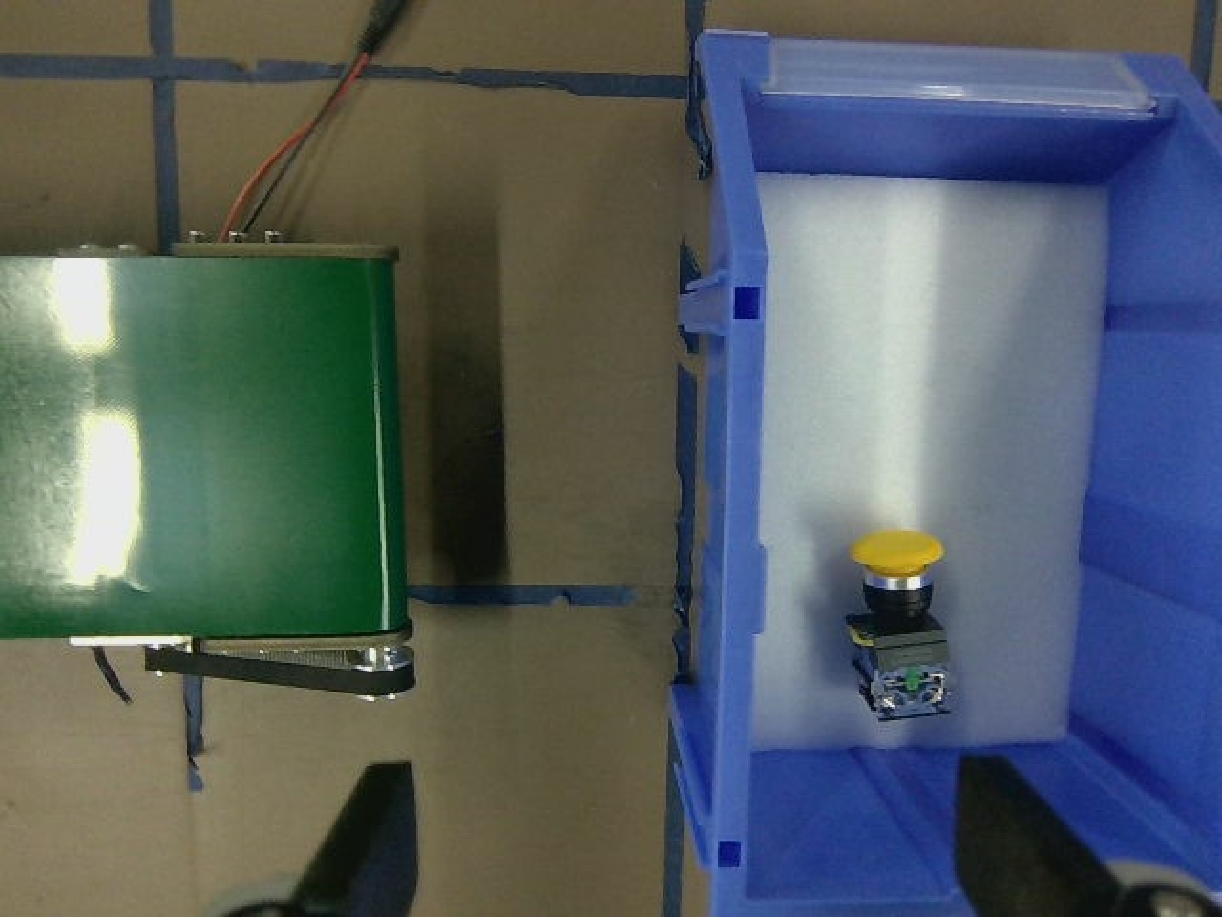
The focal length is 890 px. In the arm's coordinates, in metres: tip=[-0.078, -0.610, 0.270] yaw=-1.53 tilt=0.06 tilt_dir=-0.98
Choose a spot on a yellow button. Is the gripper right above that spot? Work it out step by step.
Yellow button: pixel (898, 553)
Where the gripper would land: (613, 531)
Error right in the image ≈ 0.121 m
Error up in the image ≈ -0.004 m
Image right, in the arm's axes = (cos(yaw), sin(yaw)) = (cos(-1.53), sin(-1.53)) = (0.041, -0.999)
Image up, in the arm's axes = (-sin(yaw), cos(yaw)) = (0.999, 0.041)
Move = error right × image right + error up × image up = 0.121 × (0.041, -0.999) + (-0.004) × (0.999, 0.041) = (0.001, -0.121) m
Target = tip + move = (-0.078, -0.610) + (0.001, -0.121) = (-0.077, -0.731) m
Length of the move = √(0.001² + (-0.121)²) = 0.121 m
Lined up (within 0.02 m)? 0.121 ≥ 0.02, so no
